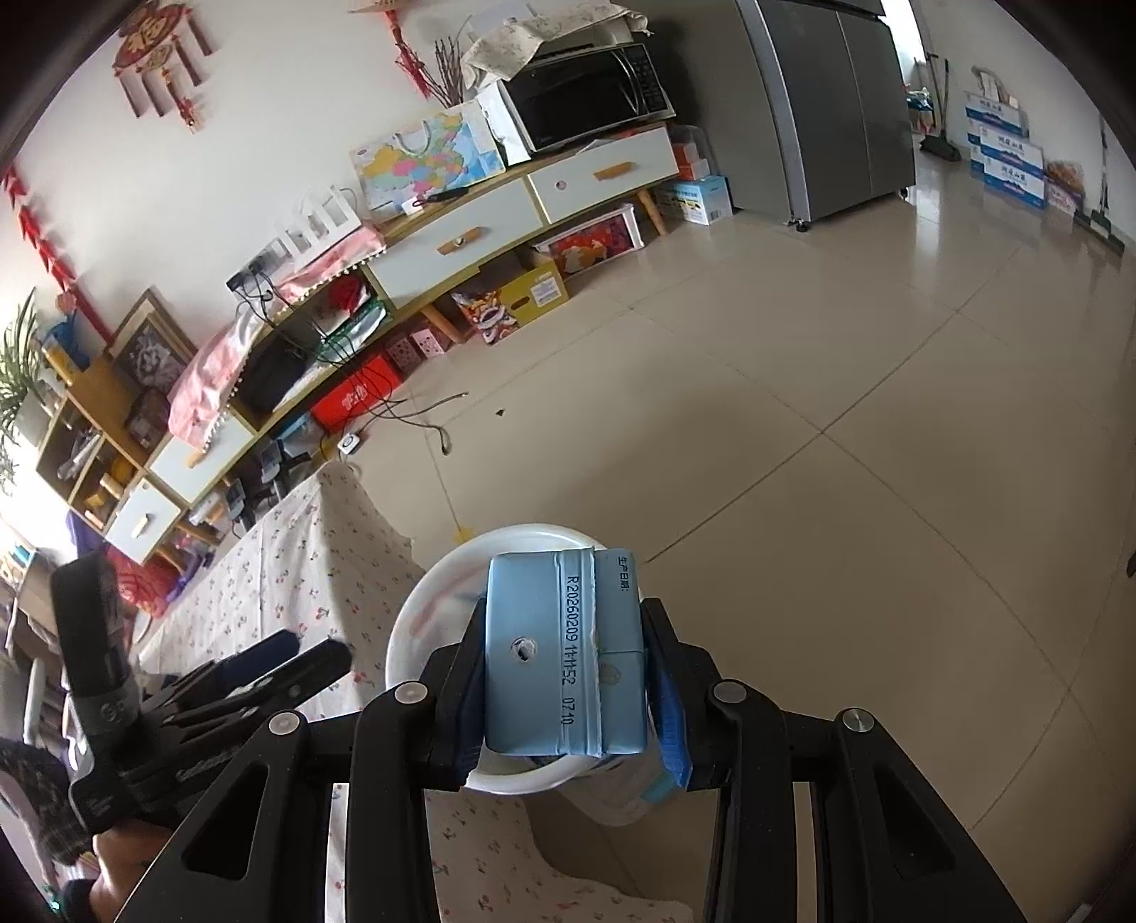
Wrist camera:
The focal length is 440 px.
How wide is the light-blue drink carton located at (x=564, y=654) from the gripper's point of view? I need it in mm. 35 mm.
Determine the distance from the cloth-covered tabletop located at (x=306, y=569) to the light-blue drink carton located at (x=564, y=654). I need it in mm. 390 mm.
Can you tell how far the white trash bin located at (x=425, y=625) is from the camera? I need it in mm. 317 mm.
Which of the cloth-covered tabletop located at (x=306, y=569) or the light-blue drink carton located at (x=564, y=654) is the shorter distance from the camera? The light-blue drink carton.
